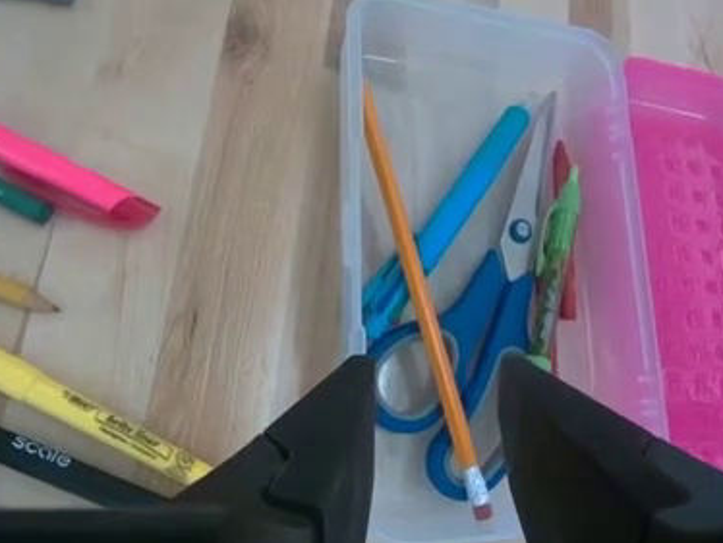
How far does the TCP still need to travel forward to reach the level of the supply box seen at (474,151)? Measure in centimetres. roughly 19.8 centimetres
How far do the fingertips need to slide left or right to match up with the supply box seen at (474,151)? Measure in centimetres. 3.4 centimetres right
